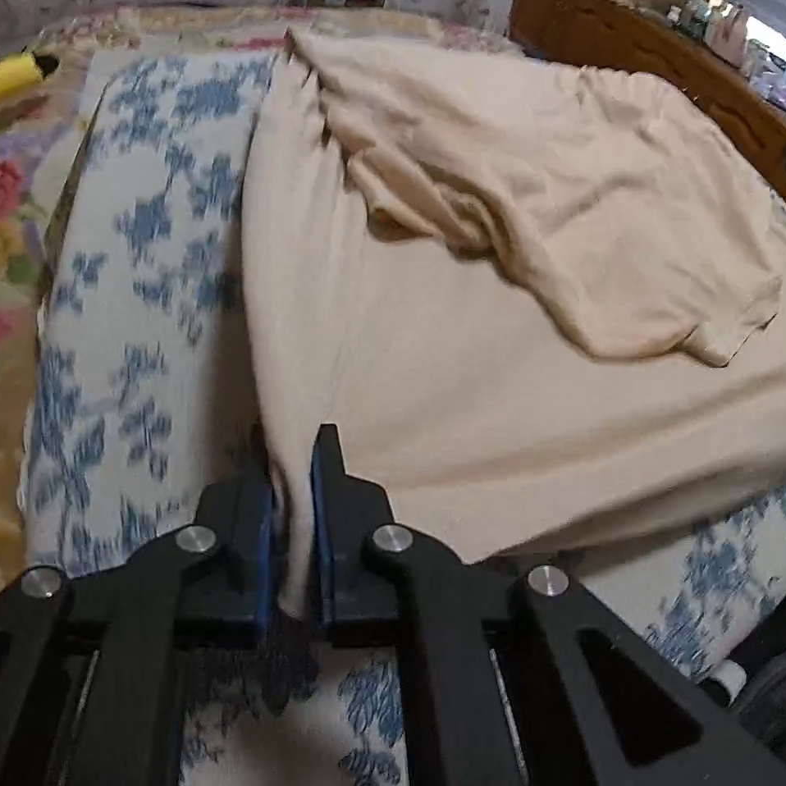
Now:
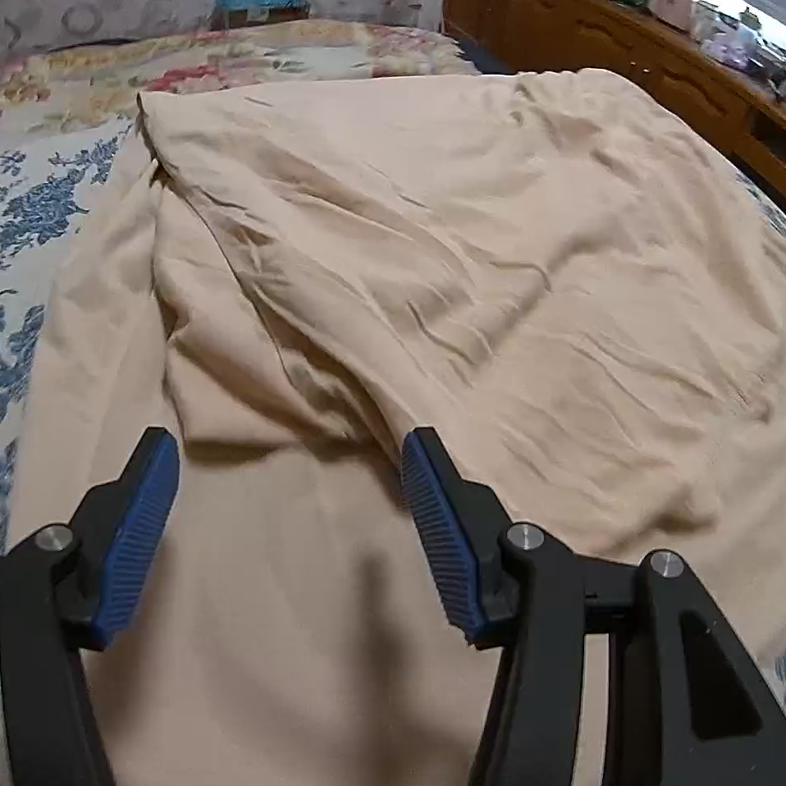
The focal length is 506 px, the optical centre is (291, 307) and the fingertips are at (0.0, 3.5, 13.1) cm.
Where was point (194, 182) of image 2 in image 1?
[353, 89]
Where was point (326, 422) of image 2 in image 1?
[464, 227]
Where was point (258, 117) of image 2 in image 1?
[391, 60]
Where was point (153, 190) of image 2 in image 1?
[319, 92]
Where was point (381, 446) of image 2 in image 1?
[500, 249]
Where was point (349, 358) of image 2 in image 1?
[484, 190]
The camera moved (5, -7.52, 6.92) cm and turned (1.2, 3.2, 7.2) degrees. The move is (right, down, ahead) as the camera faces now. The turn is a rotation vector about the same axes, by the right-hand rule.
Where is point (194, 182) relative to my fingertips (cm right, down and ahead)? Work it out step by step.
Match in image 1: (353, 89)
Lens distortion: noticeable, but triangulation still works here
With the camera's turn undone = (353, 89) rotated by (-1.2, -3.2, -7.2) degrees = (297, 98)
Disparity in x = 297 - 194 = 103 px
Pixels from centre = 297 - 291 = 6 px
Depth = (focal length * move right - pixels from centre * move ahead) / disparity = (506 * 5 - 6 * 6.92) / 103 = (2530 - 41.52) / 103 = 2488.48 / 103 = 24.2 cm
Right of the camera ≈ -4.8 cm
Down from the camera ≈ -6.2 cm
Offset = (right, down, depth) - fingertips = (-4.8, -6.2, 24.2) - (0.0, 3.5, 13.1) = (-4.8, -9.7, 11.1) cm
Between the fingers? no
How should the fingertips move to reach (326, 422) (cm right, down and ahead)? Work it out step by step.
Match in image 1: (464, 227)
Lens distortion: small
With the camera's turn undone = (464, 227) rotated by (-1.2, -3.2, -7.2) degrees = (422, 220)
Disparity in y = 220 - 422 = -202 px
Pixels from centre = 220 - 307 = -87 px
Depth = (focal length * move down - pixels from centre * move ahead) / disparity = (506 * (-7.52) - (-87) * 6.92) / (-202) = (-3805.12 - (-602.04)) / (-202) = -3203.08 / (-202) = 15.9 cm
Right of the camera = (x - centre x) * depth / focal length = (326 - 291) * 15.9 / 506 = 1.1 cm
Down from the camera = (y - centre y) * depth / focal length = (422 - 307) * 15.9 / 506 = 3.6 cm
Offset = (right, down, depth) - fingertips = (1.1, 3.6, 15.9) - (0.0, 3.5, 13.1) = (1.1, 0.1, 2.8) cm
Between the fingers? no
